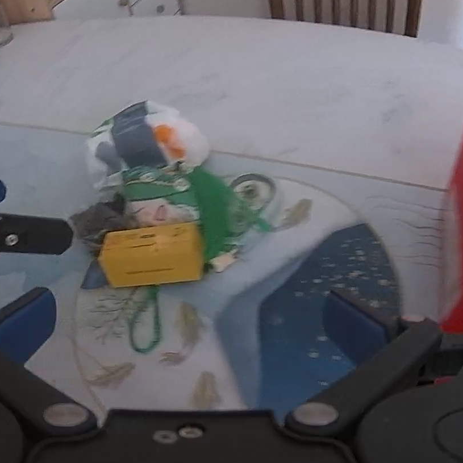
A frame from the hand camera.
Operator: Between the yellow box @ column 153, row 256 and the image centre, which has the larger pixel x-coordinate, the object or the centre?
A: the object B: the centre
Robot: B
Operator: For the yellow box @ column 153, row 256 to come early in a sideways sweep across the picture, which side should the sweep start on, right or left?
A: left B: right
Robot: A
